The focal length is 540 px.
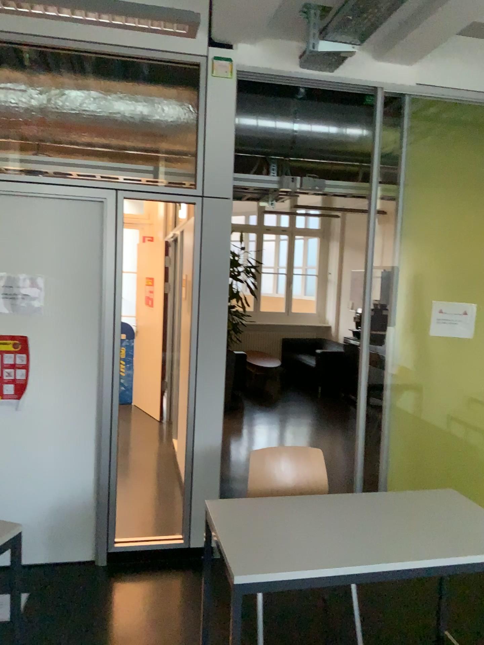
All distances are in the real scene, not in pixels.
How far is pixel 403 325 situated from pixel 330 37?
1.75 meters

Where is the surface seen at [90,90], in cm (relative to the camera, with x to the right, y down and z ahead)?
(-88, -131, 313)

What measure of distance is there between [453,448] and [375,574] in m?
2.04

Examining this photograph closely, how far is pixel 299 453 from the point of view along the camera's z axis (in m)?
2.79

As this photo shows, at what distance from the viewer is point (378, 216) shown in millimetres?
3350

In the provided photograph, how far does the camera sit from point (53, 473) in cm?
307

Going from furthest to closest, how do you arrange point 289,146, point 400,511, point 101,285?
point 289,146 > point 101,285 > point 400,511

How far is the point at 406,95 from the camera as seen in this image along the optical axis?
3.31 meters

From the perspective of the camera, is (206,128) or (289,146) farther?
(289,146)

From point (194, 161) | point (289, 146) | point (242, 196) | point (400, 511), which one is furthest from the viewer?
point (242, 196)

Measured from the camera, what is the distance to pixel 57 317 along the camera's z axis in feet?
9.86

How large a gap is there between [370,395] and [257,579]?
1862mm

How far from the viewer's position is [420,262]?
3.46 metres

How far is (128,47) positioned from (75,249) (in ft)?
3.65

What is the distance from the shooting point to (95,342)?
120 inches

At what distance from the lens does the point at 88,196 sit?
9.68ft

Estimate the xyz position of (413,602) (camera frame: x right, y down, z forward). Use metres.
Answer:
(0.90, 1.50, 2.81)

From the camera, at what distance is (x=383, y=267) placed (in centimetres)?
340

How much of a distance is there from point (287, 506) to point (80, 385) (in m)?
1.43

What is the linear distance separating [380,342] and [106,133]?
2173mm

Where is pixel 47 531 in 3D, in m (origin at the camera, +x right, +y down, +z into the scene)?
(-1.11, 1.24, 3.08)

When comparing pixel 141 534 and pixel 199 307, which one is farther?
pixel 141 534

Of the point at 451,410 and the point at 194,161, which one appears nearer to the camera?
the point at 194,161
